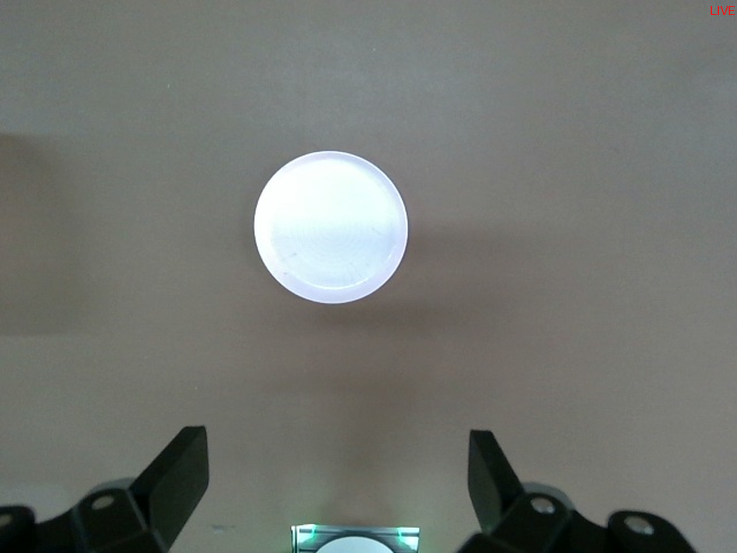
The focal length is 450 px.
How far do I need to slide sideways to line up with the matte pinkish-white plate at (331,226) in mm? 35 millimetres left
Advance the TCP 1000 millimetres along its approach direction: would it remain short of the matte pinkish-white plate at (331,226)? no
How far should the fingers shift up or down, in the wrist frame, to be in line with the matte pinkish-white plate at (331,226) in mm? 78 millimetres up
